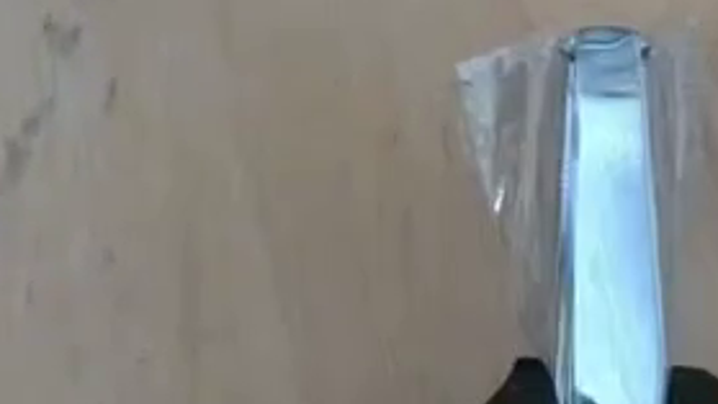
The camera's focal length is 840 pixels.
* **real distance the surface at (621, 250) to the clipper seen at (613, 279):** 4 mm
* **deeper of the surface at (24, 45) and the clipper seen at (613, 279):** the surface at (24, 45)
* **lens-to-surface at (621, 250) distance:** 99 mm
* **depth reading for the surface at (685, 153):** 103 mm
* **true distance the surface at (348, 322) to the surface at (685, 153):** 48 mm
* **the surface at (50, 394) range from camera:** 104 mm
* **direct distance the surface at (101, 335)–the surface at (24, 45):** 44 mm
